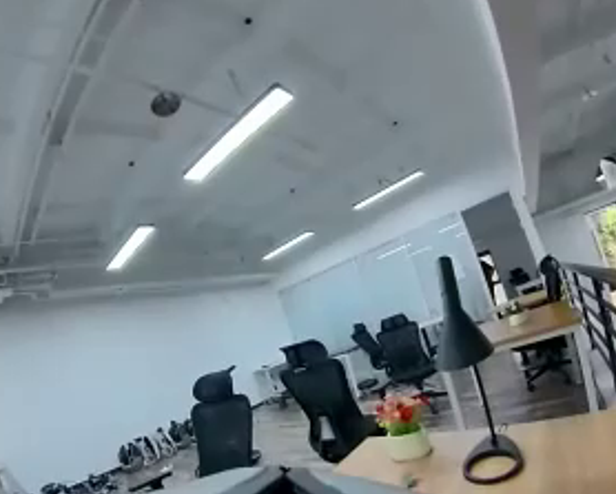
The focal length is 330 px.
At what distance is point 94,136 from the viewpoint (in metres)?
2.960

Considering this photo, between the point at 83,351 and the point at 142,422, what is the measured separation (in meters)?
1.447

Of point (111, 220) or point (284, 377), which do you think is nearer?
point (284, 377)

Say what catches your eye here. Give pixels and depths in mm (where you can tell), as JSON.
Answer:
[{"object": "black desk lamp", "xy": [479, 393]}, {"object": "pot", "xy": [406, 424], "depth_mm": 846}]

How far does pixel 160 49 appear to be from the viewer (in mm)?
2461

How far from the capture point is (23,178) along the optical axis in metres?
2.623

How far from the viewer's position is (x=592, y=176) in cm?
574.6

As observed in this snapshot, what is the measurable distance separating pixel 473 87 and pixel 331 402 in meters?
4.540

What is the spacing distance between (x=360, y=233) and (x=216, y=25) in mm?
4388

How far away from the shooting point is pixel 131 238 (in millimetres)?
3564

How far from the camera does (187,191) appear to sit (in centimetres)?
467.2

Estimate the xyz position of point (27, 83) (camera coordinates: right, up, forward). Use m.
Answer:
(-2.010, 1.301, 1.953)

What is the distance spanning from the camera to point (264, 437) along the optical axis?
3.948 metres

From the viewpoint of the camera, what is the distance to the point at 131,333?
4930 mm

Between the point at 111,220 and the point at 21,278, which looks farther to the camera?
the point at 111,220

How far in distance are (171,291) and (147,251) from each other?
0.879m

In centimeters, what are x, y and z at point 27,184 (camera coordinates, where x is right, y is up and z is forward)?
(-269.2, 71.1, 269.4)

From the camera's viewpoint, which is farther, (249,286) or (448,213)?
(249,286)
